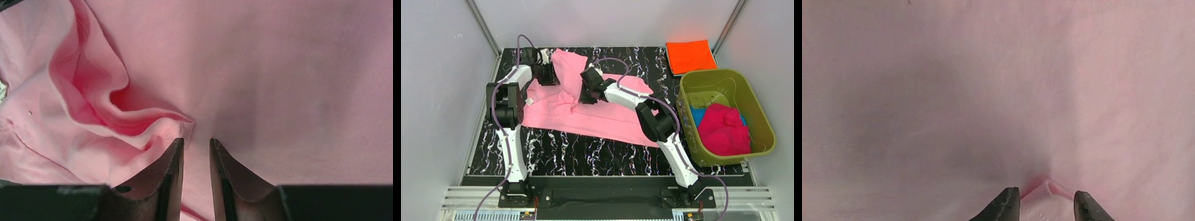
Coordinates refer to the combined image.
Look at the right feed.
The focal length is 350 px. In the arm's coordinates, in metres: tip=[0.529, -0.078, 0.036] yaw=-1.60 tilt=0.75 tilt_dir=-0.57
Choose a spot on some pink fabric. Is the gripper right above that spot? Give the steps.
Pink fabric: at (1032, 70)
Going straight down, the gripper lands at: (1030, 185)
Error right in the image: about 0.000 m
Error up in the image: about 0.053 m
Image right, in the arm's axes = (cos(yaw), sin(yaw)) = (cos(-1.60), sin(-1.60)) = (-0.029, -1.000)
Image up, in the arm's axes = (-sin(yaw), cos(yaw)) = (1.000, -0.029)
Move = error right * image right + error up * image up = 0.000 * (-0.029, -1.000) + 0.053 * (1.000, -0.029) = (0.053, -0.002) m
Target = tip + move = (0.529, -0.078) + (0.053, -0.002) = (0.582, -0.080) m
Distance to move = sqrt(0.053^2 + (-0.002)^2) = 0.053 m
Lined up (within 0.02 m)? 0.053 >= 0.02, so no
